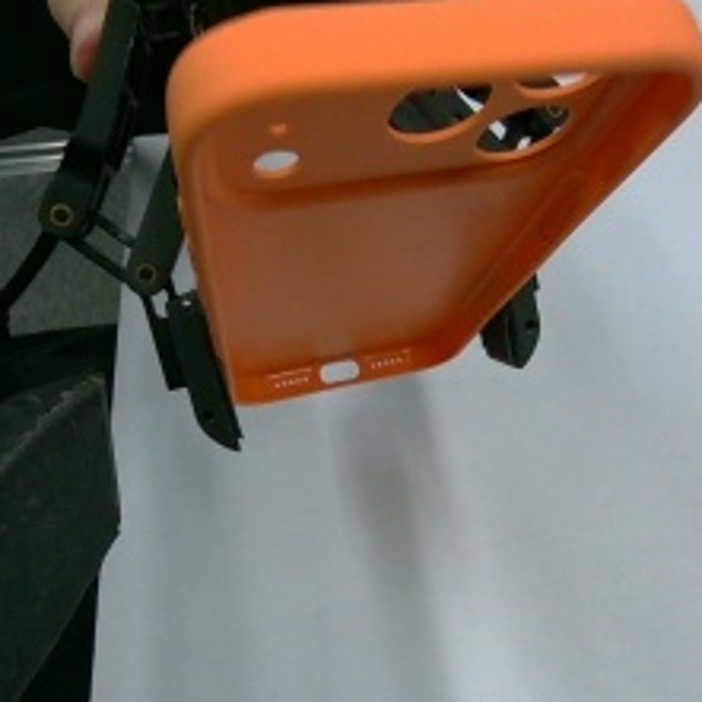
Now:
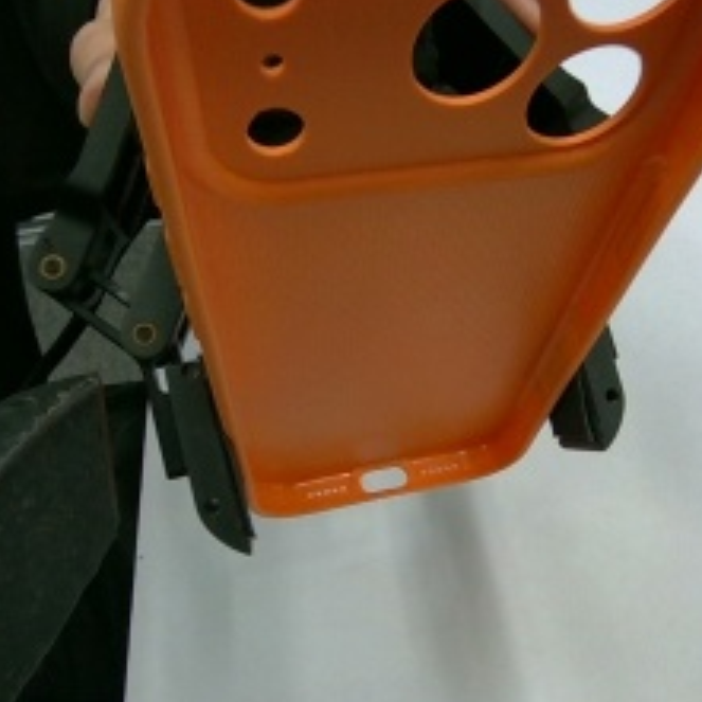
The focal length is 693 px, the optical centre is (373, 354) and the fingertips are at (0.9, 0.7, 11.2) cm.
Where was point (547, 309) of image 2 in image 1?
[482, 259]
